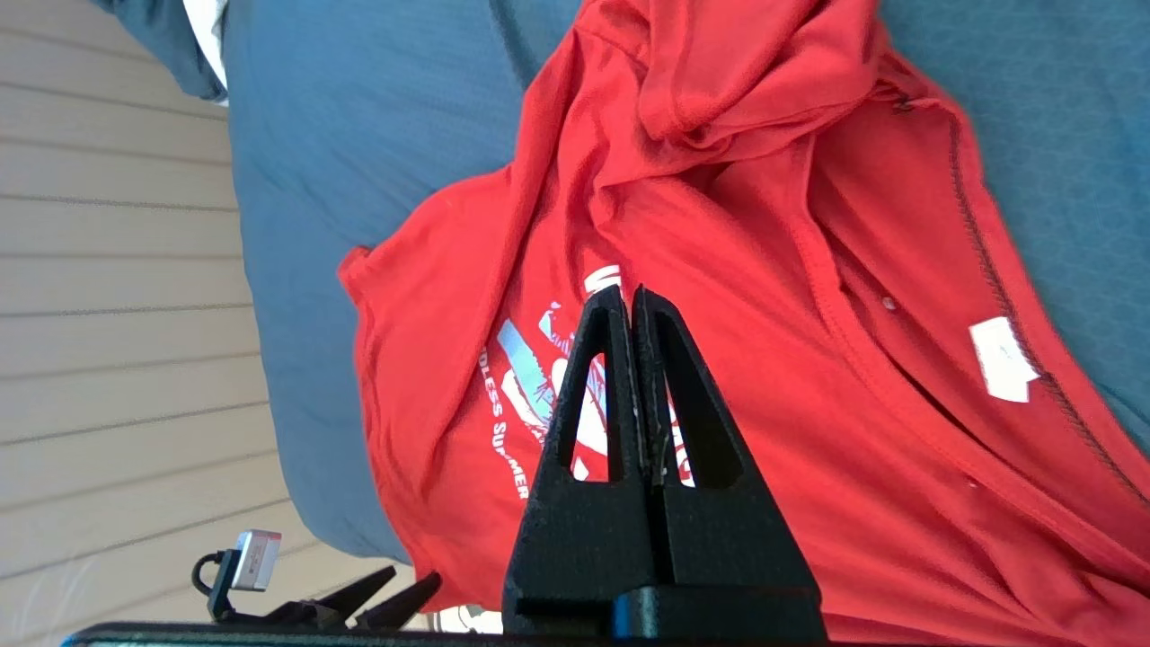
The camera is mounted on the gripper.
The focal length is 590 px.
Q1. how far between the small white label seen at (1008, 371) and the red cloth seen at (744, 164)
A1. Approximately 5.5 inches.

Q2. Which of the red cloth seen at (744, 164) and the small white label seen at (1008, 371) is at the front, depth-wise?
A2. The small white label.

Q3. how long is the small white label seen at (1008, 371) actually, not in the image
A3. Approximately 1.3 inches.

